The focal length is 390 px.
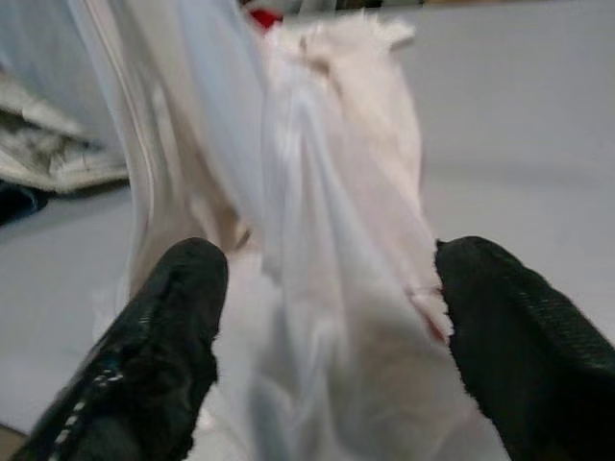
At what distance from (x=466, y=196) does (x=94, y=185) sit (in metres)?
0.314

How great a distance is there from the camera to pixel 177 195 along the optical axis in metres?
0.203

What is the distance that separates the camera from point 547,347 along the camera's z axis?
2.40 inches

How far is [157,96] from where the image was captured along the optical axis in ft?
0.573

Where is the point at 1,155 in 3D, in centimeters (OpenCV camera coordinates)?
(-25.9, -6.7, 32.8)

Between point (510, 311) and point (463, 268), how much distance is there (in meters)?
0.020

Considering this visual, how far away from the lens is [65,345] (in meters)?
0.224

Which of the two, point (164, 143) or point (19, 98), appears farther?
point (19, 98)

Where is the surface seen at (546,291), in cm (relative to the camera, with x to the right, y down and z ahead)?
(4.4, 1.1, 7.0)

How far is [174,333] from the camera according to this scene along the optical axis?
2.64 inches

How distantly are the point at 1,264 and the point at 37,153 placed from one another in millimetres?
111

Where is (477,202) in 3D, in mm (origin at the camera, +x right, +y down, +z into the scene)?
(116, -20, 257)

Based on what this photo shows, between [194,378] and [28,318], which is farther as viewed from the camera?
[28,318]

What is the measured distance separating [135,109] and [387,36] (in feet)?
1.385

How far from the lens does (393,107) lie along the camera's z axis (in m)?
0.351

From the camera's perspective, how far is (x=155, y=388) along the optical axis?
61 mm

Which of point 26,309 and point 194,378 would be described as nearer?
point 194,378

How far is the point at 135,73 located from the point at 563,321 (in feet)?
0.577

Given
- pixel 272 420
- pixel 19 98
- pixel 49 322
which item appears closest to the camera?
pixel 272 420

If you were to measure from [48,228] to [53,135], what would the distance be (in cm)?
9.1

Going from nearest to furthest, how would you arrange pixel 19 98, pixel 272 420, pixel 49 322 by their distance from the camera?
pixel 272 420 → pixel 49 322 → pixel 19 98

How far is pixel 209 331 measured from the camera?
80 millimetres

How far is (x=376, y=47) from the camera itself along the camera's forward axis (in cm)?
46.2
